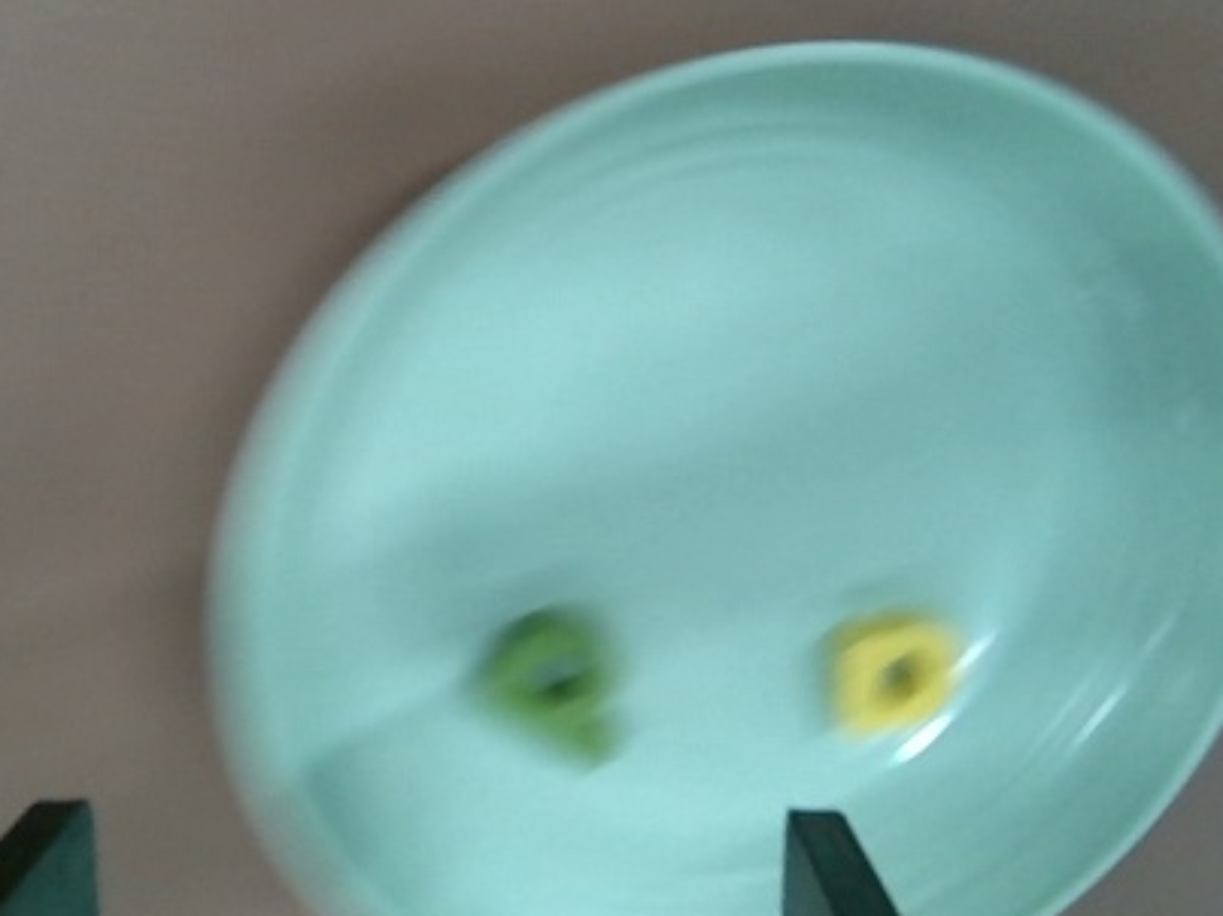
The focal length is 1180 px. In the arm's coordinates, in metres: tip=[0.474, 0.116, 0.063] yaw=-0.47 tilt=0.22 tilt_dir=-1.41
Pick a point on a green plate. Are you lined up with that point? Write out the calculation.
Green plate: pixel (799, 341)
Going straight down, the gripper lands at: (422, 630)
Error right in the picture ~ 0.072 m
Error up in the picture ~ 0.053 m
Picture right, in the arm's axes = (cos(yaw), sin(yaw)) = (cos(-0.47), sin(-0.47)) = (0.892, -0.453)
Picture up, in the arm's axes = (-sin(yaw), cos(yaw)) = (0.453, 0.892)
Move = error right * picture right + error up * picture up = 0.072 * (0.892, -0.453) + 0.053 * (0.453, 0.892) = (0.088, 0.015) m
Target = tip + move = (0.474, 0.116) + (0.088, 0.015) = (0.562, 0.131) m
Length of the move = sqrt(0.088**2 + 0.015**2) = 0.089 m
Lined up (within 0.02 m)? 0.089 >= 0.02, so no
